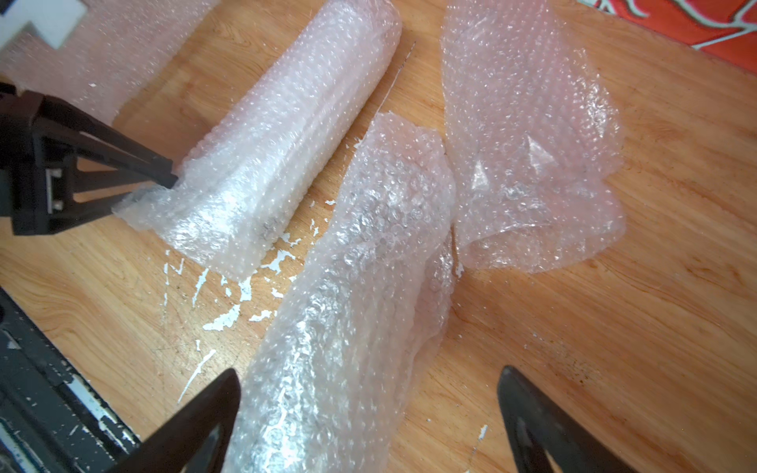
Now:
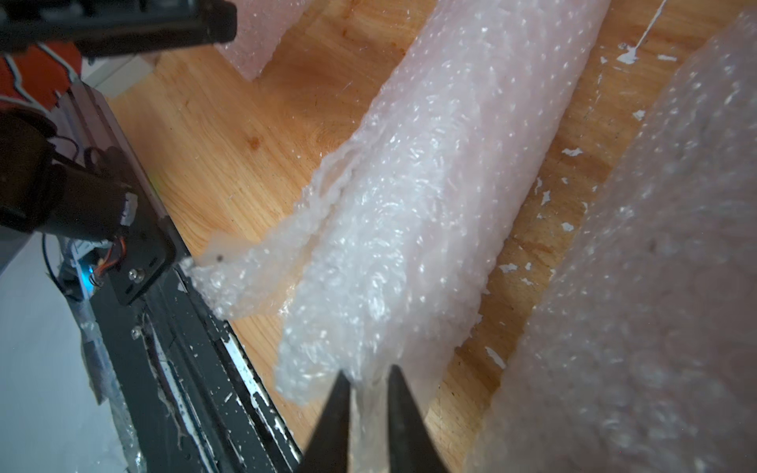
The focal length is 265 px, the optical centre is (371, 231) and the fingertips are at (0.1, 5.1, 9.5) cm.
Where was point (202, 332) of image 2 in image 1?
[41, 381]
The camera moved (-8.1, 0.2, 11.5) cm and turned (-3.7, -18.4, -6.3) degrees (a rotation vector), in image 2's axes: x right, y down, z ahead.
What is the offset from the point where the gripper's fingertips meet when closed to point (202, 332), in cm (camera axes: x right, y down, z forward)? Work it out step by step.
Same point in image 1: (41, 381)
Lens distortion: small, but non-square pixels can throw off triangulation
Depth by eye ≈ 23.3 cm
Right of the camera ≈ -14.9 cm
Down from the camera ≈ 8.3 cm
Offset = (right, down, depth) − fingertips = (-14.9, 8.3, 23.3) − (0.1, 5.1, 9.5) = (-15.0, 3.2, 13.8) cm
Between the fingers? no
